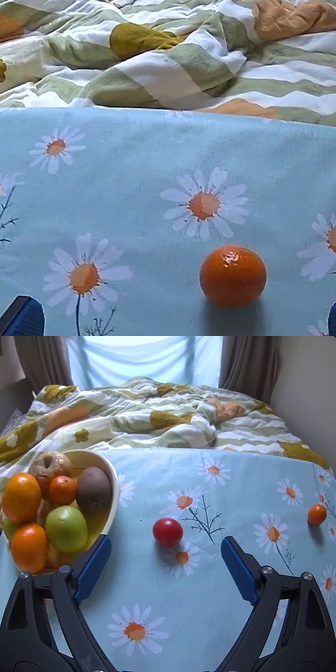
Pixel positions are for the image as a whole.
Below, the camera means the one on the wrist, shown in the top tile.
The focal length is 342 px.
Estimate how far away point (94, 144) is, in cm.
28.8
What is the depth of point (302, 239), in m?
0.219
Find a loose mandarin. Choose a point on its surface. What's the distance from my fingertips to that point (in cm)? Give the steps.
Where the fingertips would meet: at (186, 299), depth ≈ 12.9 cm
Loose mandarin: at (232, 275), depth ≈ 18.0 cm
Forward = object depth - fingertip depth = 18.0 - 12.9 = 5.1 cm
Right of the fingertips ≈ 2.5 cm
Down from the fingertips ≈ 0.1 cm
Total distance = √(forward² + right² + down²) = √(5.1² + 2.5² + 0.1²) = 5.7 cm
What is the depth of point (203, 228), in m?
0.232
